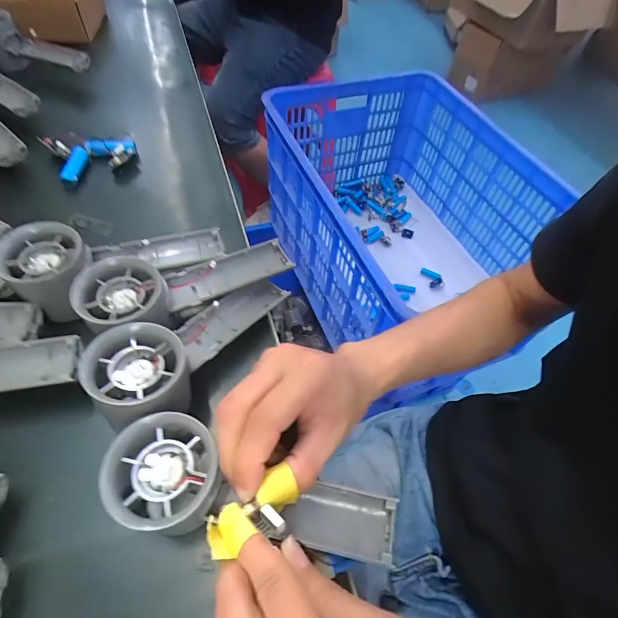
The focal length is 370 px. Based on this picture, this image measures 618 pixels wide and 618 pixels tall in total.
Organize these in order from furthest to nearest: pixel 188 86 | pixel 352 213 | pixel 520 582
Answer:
pixel 352 213 > pixel 188 86 > pixel 520 582

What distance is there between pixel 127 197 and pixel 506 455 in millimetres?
474

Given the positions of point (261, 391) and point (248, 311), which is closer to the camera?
point (261, 391)

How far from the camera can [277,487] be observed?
0.192 m

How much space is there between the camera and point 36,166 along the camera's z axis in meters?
0.443

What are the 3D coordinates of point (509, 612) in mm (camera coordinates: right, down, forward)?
(154, 234, 287)

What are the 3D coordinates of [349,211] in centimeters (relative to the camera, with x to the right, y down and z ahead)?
(10.3, -24.8, 94.5)

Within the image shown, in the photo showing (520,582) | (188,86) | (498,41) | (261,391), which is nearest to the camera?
(261,391)

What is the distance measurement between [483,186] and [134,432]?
0.788m

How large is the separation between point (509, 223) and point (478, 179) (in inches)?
4.80

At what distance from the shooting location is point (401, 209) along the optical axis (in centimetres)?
95.2

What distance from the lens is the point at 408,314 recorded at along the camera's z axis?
46.2cm

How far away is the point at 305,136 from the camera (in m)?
0.827

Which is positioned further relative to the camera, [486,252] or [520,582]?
[486,252]

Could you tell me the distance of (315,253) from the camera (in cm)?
71.2

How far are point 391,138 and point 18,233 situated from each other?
2.768 ft

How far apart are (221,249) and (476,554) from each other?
1.076 feet

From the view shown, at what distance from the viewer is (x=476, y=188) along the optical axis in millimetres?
780

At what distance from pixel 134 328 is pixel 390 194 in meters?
0.859

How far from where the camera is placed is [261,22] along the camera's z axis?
1.034 m

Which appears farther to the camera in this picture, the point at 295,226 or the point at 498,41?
the point at 498,41

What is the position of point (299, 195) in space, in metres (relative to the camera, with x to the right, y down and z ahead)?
(-0.018, -0.211, 0.692)

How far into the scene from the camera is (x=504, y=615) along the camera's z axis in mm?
293
